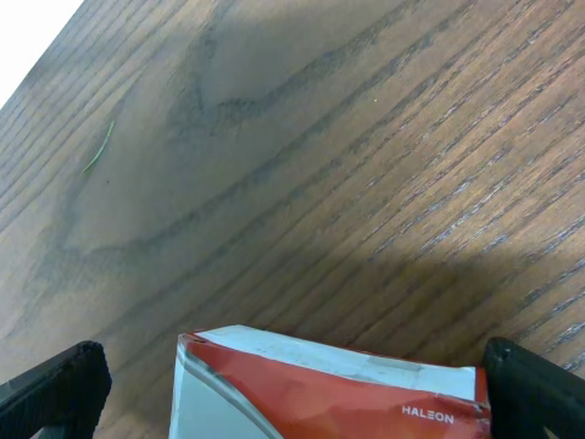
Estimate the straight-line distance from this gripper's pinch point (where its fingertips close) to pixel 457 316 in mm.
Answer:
48

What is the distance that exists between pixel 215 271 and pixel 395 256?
0.062 meters

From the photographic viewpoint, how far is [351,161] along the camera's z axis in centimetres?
12.5

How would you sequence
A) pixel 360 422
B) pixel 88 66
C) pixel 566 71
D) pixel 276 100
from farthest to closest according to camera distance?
1. pixel 88 66
2. pixel 276 100
3. pixel 566 71
4. pixel 360 422

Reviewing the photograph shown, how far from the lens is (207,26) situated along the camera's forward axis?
0.527ft

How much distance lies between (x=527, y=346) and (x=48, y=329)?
17.6cm

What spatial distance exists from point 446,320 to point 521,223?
0.104 ft

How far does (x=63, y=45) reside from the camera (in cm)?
19.8

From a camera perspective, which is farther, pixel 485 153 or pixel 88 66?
pixel 88 66

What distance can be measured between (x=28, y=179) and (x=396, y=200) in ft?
0.575

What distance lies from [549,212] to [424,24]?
68mm

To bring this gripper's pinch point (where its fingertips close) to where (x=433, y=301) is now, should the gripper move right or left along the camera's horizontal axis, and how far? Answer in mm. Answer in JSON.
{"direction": "right", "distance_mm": 41}

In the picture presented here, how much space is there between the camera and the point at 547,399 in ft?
0.238

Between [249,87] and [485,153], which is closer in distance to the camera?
[485,153]

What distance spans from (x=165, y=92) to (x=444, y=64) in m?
0.108

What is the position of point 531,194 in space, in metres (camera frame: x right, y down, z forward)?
(0.063, -0.007, 0.104)

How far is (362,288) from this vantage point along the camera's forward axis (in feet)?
0.382

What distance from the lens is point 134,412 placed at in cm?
14.1

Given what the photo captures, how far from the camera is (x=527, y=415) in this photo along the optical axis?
8.0cm

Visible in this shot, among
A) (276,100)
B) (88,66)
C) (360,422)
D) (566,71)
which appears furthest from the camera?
(88,66)

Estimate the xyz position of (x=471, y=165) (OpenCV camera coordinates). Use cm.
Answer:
(5.0, -1.5, 11.1)

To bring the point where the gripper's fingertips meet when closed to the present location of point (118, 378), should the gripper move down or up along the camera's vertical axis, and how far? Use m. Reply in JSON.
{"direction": "down", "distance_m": 0.026}

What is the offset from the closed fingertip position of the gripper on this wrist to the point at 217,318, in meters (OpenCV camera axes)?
(-0.023, 0.000, 0.038)

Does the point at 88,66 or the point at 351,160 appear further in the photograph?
the point at 88,66

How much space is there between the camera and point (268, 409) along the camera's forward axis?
88 mm

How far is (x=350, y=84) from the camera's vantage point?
130mm

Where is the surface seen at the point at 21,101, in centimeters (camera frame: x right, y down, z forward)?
(-14.3, -6.2, 20.4)
